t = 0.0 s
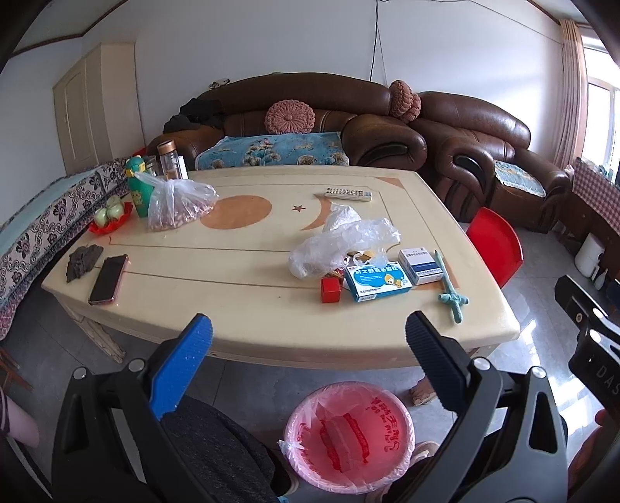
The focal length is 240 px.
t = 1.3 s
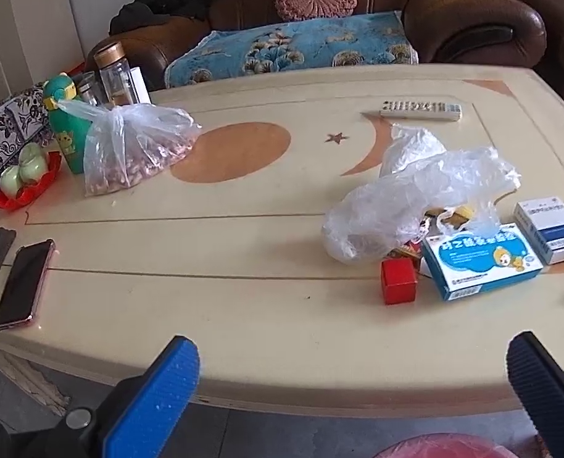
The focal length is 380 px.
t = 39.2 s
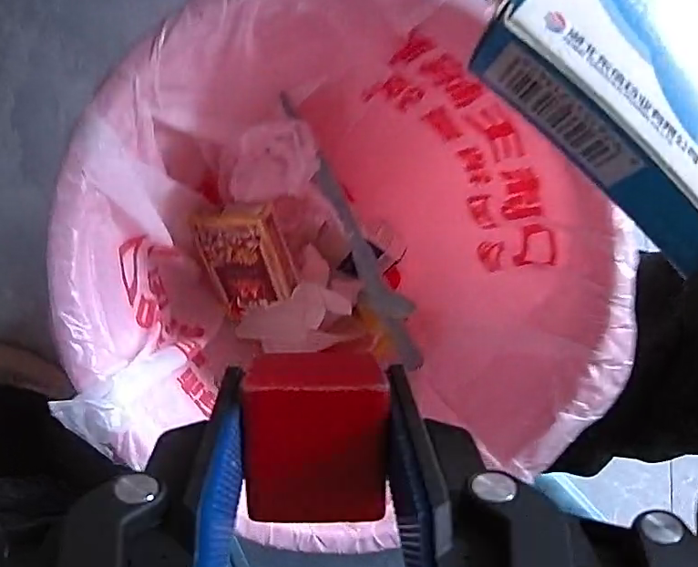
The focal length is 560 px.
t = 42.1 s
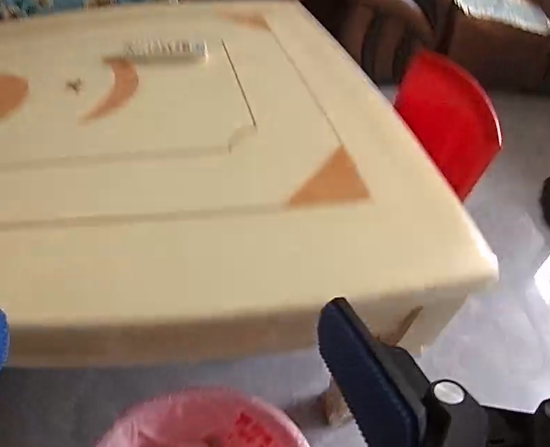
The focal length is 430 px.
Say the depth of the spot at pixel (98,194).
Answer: 1.4 feet
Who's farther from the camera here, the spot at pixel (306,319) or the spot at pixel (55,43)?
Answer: the spot at pixel (55,43)
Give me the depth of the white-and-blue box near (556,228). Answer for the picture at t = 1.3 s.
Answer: 1.1 feet
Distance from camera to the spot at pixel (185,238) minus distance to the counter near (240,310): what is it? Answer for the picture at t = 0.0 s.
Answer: 0.6 feet
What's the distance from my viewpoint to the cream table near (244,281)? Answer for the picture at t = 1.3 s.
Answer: 1.3 feet
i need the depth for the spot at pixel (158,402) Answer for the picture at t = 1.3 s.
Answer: 0.3 feet
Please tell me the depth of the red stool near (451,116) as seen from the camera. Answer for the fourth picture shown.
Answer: 2.3 feet
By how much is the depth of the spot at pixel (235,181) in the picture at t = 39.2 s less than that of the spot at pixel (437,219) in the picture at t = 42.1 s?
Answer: 0.4 feet
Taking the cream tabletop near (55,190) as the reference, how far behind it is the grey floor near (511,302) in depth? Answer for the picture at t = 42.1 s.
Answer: 1.8 feet
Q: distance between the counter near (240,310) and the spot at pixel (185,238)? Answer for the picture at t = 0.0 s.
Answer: 1.0 feet
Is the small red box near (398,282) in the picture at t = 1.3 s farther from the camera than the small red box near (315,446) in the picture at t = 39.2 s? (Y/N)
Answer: Y
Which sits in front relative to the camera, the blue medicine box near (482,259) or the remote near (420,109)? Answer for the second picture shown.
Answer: the blue medicine box
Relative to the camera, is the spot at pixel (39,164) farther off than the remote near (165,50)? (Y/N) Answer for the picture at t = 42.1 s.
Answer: N
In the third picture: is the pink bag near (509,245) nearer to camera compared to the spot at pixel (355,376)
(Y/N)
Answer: N
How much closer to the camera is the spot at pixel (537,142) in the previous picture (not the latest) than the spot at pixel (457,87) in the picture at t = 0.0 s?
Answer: 4.1 feet
